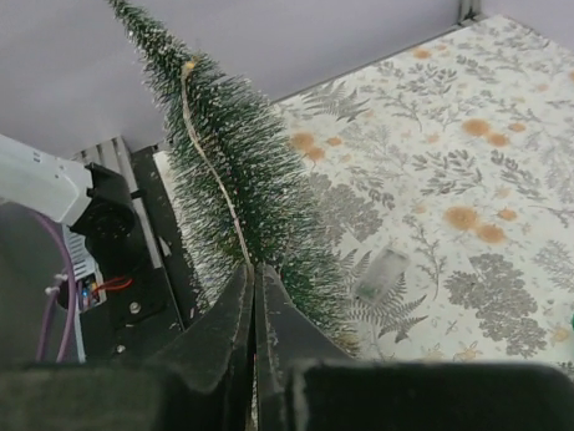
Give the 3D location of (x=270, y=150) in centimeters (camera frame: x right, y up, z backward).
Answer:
(-1.1, 4.4, -33.0)

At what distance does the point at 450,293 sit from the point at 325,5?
0.570 meters

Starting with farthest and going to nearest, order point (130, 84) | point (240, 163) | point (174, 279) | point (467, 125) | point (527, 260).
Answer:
1. point (130, 84)
2. point (467, 125)
3. point (174, 279)
4. point (527, 260)
5. point (240, 163)

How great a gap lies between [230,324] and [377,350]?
462 mm

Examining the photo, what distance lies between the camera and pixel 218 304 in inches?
4.15

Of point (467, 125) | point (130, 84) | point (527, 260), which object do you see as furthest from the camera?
point (130, 84)

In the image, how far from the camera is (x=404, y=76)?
33.85 inches

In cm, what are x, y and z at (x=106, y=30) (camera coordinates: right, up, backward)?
(-28.6, 29.2, -75.0)

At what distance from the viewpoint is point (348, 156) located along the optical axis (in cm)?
74.6

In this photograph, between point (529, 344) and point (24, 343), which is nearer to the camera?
point (529, 344)

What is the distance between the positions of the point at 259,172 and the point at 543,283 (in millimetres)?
395

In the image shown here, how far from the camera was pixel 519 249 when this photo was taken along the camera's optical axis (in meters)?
0.589

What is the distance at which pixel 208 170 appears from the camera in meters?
0.314

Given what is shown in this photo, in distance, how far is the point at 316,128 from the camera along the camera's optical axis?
80.1cm

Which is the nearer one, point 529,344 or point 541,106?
point 529,344

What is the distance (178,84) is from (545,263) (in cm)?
47.3

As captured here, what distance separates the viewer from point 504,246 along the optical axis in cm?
59.6

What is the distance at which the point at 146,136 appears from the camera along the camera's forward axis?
2.961 ft

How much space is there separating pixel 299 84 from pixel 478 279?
1.801ft

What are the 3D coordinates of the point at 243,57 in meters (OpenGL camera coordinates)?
(-0.080, 0.285, -0.878)

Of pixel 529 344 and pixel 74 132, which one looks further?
pixel 74 132

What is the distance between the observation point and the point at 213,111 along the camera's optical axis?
12.19 inches

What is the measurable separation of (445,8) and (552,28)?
21.3 cm
